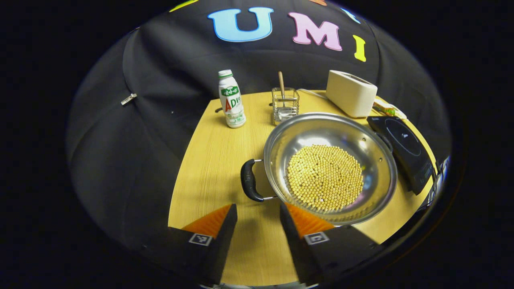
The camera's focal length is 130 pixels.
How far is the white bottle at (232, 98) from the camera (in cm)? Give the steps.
Physical size ≈ 5.7 cm
Edges: (220, 101), (241, 96)
Size in pixels = √((241 − 220)² + (101 − 96)²) = 22 px
Depth = focal length × physical size / size in pixels = 130 × 5.7 / 22 = 33.7 cm
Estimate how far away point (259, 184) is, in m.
0.237
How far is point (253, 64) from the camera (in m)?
0.533
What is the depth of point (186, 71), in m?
0.456
